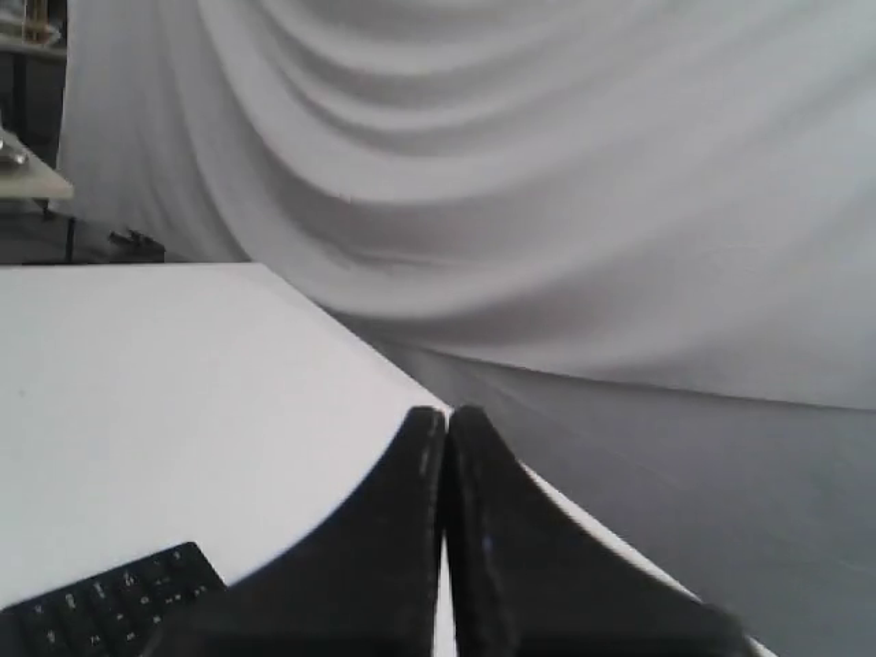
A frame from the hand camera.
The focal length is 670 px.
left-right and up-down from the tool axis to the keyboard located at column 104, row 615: 0.221 metres to the left and 0.282 metres down
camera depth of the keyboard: 0.455 metres
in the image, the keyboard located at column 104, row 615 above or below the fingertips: below
